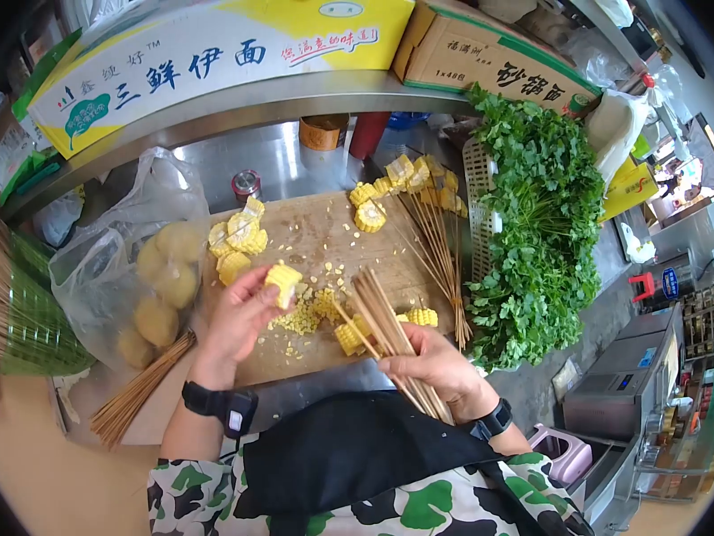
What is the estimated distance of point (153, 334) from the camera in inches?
14.75

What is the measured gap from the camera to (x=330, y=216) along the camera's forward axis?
0.539m

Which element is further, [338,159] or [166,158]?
[338,159]

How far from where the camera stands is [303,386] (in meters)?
0.471

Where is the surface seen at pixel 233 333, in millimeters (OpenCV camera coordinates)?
(-141, 74, 285)

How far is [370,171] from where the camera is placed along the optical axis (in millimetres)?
649

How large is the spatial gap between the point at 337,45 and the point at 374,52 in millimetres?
60

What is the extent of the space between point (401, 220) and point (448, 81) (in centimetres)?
30.4

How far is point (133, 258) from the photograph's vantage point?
16.56 inches

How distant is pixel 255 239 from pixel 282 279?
6.64 inches

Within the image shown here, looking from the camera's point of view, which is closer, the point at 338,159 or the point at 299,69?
the point at 299,69

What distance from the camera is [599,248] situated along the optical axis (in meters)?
0.957

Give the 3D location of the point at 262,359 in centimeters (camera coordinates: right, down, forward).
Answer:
(-16.4, 15.6, 43.6)

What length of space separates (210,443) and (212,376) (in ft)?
0.309

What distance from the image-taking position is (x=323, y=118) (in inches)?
23.46

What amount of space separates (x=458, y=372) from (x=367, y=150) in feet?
1.730

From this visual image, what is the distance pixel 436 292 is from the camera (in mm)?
542

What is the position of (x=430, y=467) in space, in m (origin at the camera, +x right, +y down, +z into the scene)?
(0.060, 0.161, 0.174)

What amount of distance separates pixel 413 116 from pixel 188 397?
828mm

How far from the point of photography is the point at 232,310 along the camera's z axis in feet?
0.953
